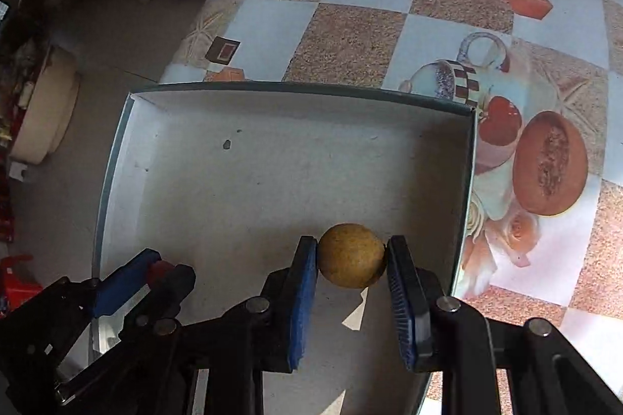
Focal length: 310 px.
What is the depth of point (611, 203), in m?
0.116
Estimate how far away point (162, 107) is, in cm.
19.2
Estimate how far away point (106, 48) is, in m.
1.339
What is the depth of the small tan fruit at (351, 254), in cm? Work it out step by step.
Actual size ≈ 2.5 cm
Endpoints: (351, 223), (351, 288)
Apparent size = 288 − 223 = 65 px
Distance from the camera = focal length × actual size ÷ apparent size = 310 × 2.5 ÷ 65 = 11.9 cm
